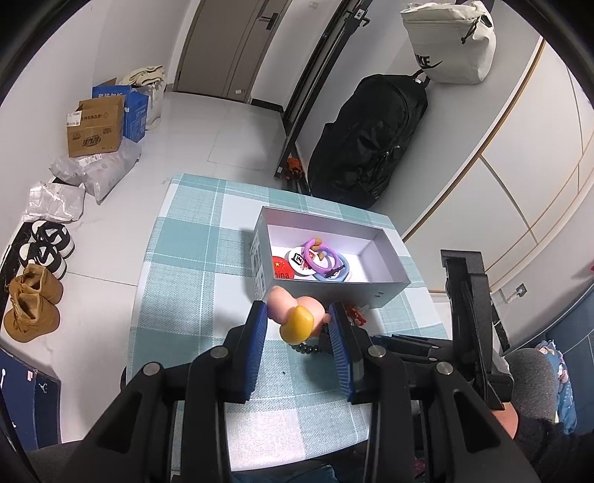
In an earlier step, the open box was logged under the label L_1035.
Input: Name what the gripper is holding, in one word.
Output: Toy
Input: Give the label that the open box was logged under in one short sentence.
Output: The open box was logged under the label L_1035.
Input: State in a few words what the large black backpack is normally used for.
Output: Carrying personal belongings
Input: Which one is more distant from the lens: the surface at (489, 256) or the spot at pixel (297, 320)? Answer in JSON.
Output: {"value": "surface at (489, 256)"}
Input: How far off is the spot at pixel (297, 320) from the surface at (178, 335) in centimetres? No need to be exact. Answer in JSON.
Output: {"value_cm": 14}
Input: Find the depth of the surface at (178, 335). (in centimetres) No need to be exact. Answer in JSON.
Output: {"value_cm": 18}
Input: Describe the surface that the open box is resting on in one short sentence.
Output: The open box is on a table covered with a teal and white checked cloth.
